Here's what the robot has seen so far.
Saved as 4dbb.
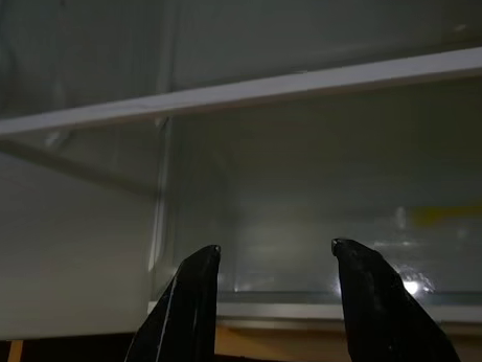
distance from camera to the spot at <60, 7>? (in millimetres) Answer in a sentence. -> I'd estimate 369 mm.
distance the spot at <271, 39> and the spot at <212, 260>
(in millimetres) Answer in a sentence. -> I get 414 mm.
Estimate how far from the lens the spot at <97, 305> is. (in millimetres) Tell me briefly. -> About 379 mm.
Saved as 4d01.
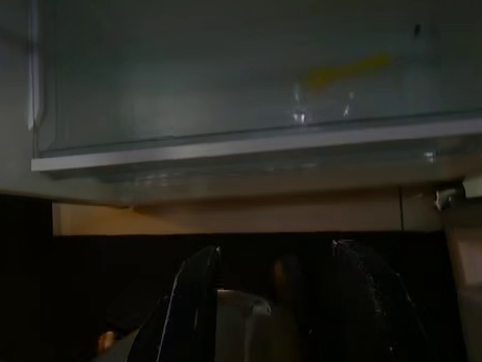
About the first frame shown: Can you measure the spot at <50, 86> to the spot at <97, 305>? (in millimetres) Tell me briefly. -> Approximately 194 mm.
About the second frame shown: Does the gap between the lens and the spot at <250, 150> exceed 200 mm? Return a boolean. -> true
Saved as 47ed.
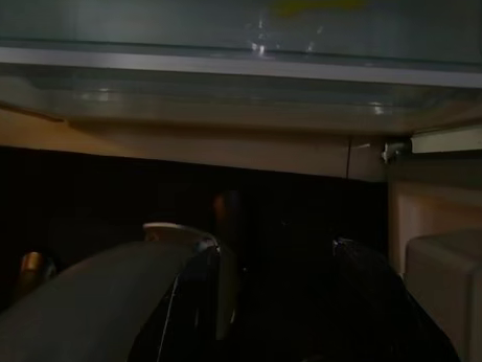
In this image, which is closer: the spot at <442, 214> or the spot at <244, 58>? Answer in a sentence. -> The spot at <244, 58> is closest.
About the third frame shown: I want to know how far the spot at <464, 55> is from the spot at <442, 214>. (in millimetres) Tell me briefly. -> Looks like 169 mm.
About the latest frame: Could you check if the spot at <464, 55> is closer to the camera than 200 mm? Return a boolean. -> false
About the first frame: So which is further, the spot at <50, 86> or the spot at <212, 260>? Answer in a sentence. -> The spot at <50, 86> sits farther back.
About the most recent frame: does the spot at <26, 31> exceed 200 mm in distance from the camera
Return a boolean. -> true
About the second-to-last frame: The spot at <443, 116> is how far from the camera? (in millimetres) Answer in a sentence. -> I'd say 360 mm.
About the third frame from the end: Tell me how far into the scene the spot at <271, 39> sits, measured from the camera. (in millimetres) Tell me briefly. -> 471 mm.
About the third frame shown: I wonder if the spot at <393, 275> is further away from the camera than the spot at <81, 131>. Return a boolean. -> false
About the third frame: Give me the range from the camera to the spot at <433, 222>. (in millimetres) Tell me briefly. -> Around 479 mm.
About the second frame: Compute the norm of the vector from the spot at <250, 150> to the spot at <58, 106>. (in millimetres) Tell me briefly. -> 219 mm or so.
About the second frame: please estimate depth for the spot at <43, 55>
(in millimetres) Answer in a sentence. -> I'd estimate 435 mm.
